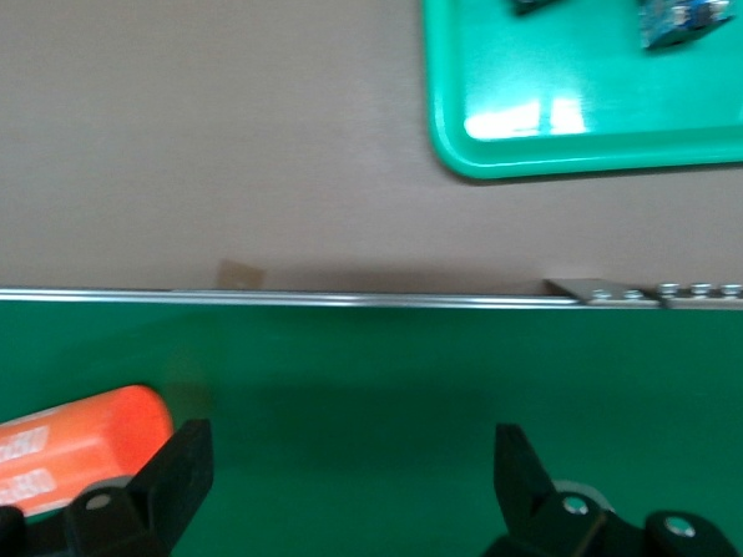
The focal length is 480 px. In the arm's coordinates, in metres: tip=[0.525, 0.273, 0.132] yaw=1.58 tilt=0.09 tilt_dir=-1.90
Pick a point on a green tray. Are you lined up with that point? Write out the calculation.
Green tray: at (554, 90)
Spot straight below the gripper: (377, 371)
Error right in the picture ~ 0.098 m
Error up in the picture ~ 0.146 m
Picture right, in the arm's axes = (cos(yaw), sin(yaw)) = (cos(1.58), sin(1.58)) = (-0.009, 1.000)
Picture up, in the arm's axes = (-sin(yaw), cos(yaw)) = (-1.000, -0.009)
Move = error right * picture right + error up * picture up = 0.098 * (-0.009, 1.000) + 0.146 * (-1.000, -0.009) = (-0.147, 0.097) m
New position = tip + move = (0.525, 0.273) + (-0.147, 0.097) = (0.378, 0.370) m
Distance to move = sqrt((-0.147)**2 + 0.097**2) = 0.176 m
Lined up (within 0.02 m)? 0.176 >= 0.02, so no
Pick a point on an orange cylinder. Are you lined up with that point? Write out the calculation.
Orange cylinder: at (55, 451)
Spot straight below the gripper: (377, 371)
Error right in the picture ~ -0.133 m
Error up in the picture ~ -0.023 m
Picture right, in the arm's axes = (cos(yaw), sin(yaw)) = (cos(1.58), sin(1.58)) = (-0.009, 1.000)
Picture up, in the arm's axes = (-sin(yaw), cos(yaw)) = (-1.000, -0.009)
Move = error right * picture right + error up * picture up = -0.133 * (-0.009, 1.000) + (-0.023) * (-1.000, -0.009) = (0.024, -0.133) m
New position = tip + move = (0.525, 0.273) + (0.024, -0.133) = (0.549, 0.140) m
Distance to move = sqrt(0.024**2 + (-0.133)**2) = 0.135 m
Lined up (within 0.02 m)? 0.135 >= 0.02, so no
